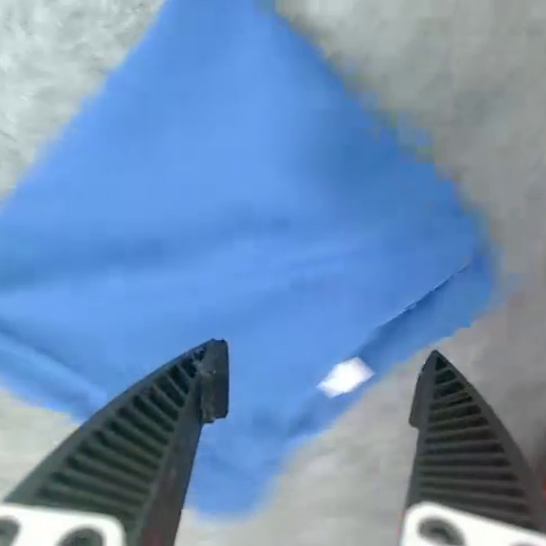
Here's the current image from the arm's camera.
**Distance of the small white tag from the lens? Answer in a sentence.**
In camera coordinates, the small white tag has a depth of 8.7 inches.

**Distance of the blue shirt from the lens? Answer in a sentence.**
In camera coordinates, the blue shirt has a depth of 8.2 inches.

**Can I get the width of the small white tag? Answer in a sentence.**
The estimated width of the small white tag is 0.5 inches.

